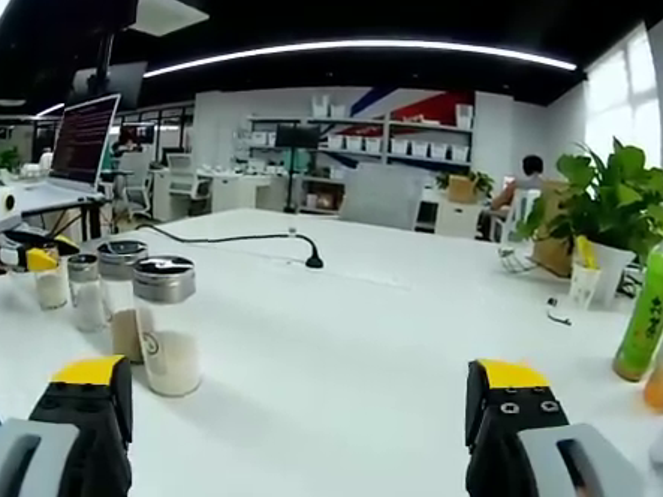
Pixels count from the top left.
<question>Let me know the depth of the spot at pixel column 560, row 315. Use cm. Roughly is fine. Answer in JSON.</question>
<answer>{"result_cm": 47}</answer>
<question>Let me know the depth of the spot at pixel column 385, row 433. Use cm. Roughly is fine. Answer in JSON.</question>
<answer>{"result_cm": 24}</answer>
<question>Let me know the depth of the spot at pixel column 338, row 99. Use cm. Roughly is fine. Answer in JSON.</question>
<answer>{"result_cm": 498}</answer>
<question>Let me know the depth of the spot at pixel column 207, row 62. Use cm. Roughly is fine. Answer in JSON.</question>
<answer>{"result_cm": 363}</answer>
<question>Let me know the depth of the spot at pixel column 207, row 264. Use cm. Roughly is fine. Answer in JSON.</question>
<answer>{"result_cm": 60}</answer>
<question>Let me know the depth of the spot at pixel column 195, row 53. Use cm. Roughly is fine. Answer in JSON.</question>
<answer>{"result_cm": 353}</answer>
<question>Please report the distance between the lens and the spot at pixel column 177, row 394. Use cm. Roughly is fine. Answer in JSON.</question>
<answer>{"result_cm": 24}</answer>
